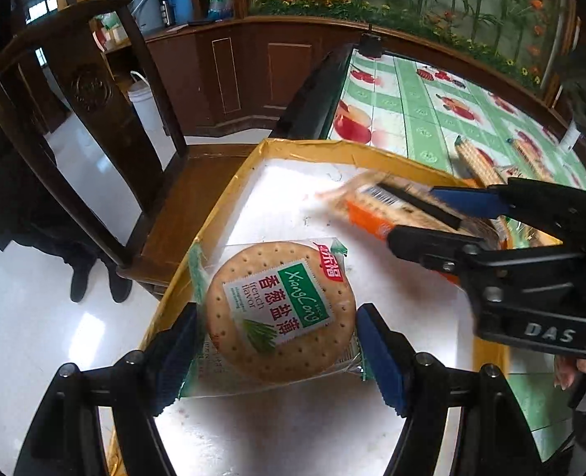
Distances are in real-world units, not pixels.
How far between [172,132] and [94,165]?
1.403 metres

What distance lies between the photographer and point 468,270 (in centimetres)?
8.2

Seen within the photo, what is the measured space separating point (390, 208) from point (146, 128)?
76.45 inches

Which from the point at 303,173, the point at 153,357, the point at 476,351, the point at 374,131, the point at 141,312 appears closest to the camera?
the point at 153,357

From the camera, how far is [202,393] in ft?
0.301

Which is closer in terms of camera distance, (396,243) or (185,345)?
(185,345)

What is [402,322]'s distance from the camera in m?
0.146

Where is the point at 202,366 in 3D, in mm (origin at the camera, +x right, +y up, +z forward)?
(-40, -57, 97)

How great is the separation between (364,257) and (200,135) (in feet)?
5.187

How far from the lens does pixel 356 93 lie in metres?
0.331

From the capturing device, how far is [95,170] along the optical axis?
1.350 meters

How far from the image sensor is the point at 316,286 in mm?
123

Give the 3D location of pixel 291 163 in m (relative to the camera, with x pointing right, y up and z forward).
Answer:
(0.000, 0.061, 0.204)

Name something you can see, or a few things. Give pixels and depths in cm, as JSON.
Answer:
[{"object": "yellow-rimmed cardboard box", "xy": [303, 146], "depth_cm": 18.9}, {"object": "round cracker pack", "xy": [280, 312], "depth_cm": 11.4}]

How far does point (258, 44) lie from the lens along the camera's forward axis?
102.7cm

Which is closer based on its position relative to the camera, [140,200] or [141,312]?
[140,200]

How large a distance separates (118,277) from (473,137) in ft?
4.001

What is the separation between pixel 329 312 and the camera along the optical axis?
11.6 centimetres
